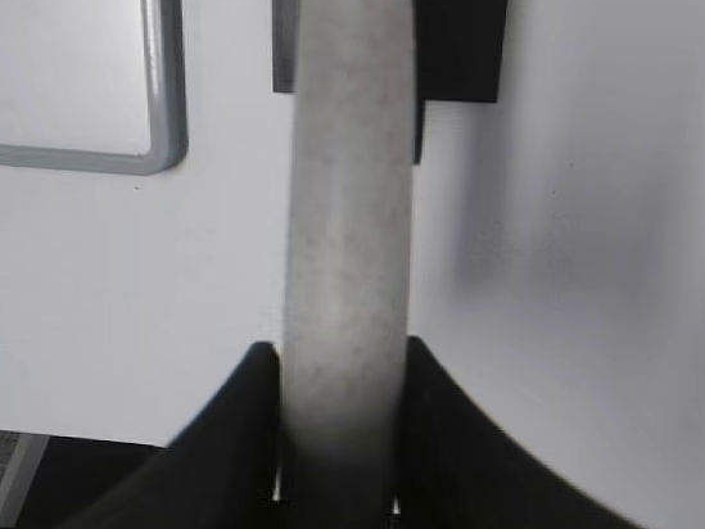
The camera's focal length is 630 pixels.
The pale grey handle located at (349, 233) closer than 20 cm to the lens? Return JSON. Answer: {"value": true}
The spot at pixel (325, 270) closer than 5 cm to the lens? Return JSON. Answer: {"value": false}
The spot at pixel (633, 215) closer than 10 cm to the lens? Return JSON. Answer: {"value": false}
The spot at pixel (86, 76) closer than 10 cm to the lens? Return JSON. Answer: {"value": false}
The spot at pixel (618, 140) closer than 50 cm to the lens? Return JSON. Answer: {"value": true}
